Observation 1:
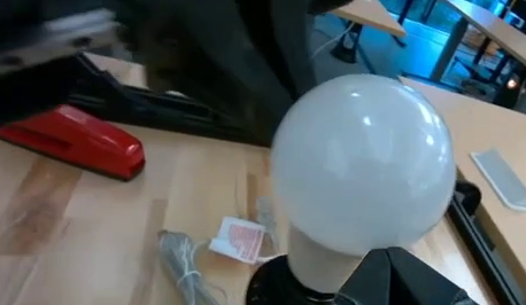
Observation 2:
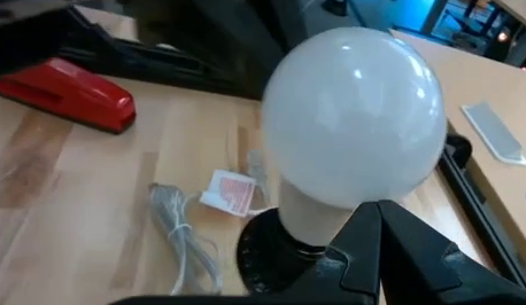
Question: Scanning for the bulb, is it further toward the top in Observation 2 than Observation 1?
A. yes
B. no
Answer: A.

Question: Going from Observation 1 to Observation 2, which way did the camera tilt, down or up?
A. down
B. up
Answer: A.

